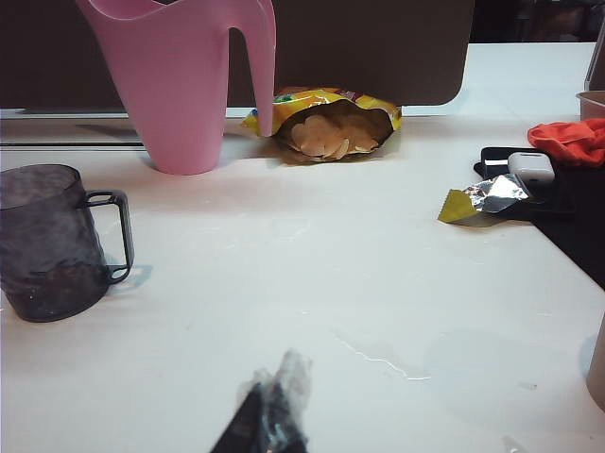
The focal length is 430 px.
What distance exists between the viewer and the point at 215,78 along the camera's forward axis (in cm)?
49.4

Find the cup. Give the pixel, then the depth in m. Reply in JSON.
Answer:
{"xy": [47, 241], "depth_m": 0.296}

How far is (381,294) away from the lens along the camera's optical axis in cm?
34.3

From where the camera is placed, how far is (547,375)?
0.894 feet

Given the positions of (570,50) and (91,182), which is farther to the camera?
(570,50)

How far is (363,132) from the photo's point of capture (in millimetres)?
586

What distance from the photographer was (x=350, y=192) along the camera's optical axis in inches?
19.67

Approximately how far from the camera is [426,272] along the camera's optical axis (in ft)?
1.199

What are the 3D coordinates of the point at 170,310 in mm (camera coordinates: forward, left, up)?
(332, 106, -66)

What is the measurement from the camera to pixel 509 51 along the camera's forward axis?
4.023 feet

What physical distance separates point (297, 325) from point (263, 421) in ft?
0.764

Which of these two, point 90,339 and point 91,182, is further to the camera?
point 91,182

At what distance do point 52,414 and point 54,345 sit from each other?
6.2 cm

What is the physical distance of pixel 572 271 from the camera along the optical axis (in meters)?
0.361

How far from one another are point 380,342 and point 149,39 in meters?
0.375

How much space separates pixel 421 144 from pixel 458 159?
0.219ft

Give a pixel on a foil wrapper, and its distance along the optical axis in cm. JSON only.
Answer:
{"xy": [477, 200], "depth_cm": 41.5}

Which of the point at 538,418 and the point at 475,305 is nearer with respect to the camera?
the point at 538,418

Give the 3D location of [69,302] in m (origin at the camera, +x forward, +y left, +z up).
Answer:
(0.324, 0.179, -0.058)
